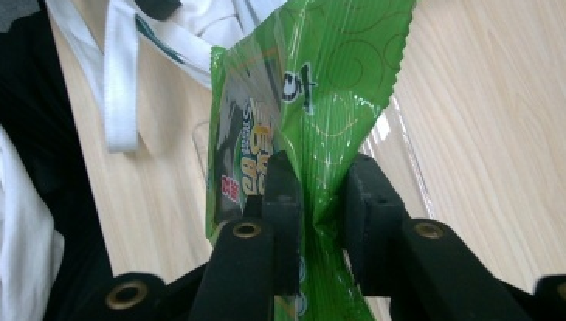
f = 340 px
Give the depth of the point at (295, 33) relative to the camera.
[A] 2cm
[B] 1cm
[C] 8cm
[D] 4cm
[C]
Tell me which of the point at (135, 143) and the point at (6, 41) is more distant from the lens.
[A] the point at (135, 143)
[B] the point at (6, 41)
[B]
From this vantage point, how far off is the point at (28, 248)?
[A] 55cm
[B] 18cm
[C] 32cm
[C]
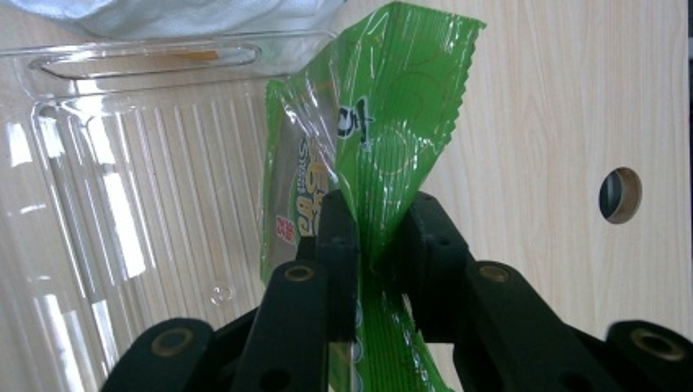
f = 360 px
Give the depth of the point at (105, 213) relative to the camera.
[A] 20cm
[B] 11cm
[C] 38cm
[A]
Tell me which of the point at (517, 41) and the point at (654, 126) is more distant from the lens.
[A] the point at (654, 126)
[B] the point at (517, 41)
[A]
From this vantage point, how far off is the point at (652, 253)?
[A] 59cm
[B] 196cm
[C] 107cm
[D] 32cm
[D]
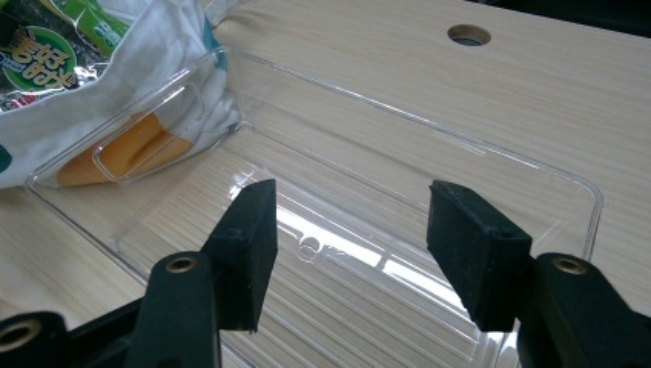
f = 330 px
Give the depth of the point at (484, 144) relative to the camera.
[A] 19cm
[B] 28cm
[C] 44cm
[B]
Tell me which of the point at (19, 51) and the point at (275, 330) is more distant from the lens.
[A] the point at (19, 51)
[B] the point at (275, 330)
[A]
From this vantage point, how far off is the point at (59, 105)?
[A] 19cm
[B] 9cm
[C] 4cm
[A]
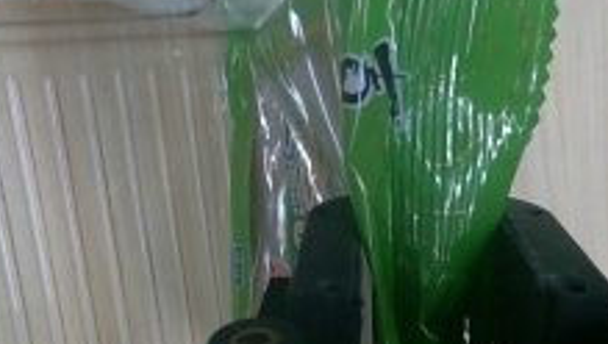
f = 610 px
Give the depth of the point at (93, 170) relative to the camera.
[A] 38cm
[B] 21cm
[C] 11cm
[B]
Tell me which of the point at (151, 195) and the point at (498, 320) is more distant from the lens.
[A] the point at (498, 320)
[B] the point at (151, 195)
[B]
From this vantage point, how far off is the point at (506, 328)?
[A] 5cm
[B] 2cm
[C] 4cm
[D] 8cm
[D]
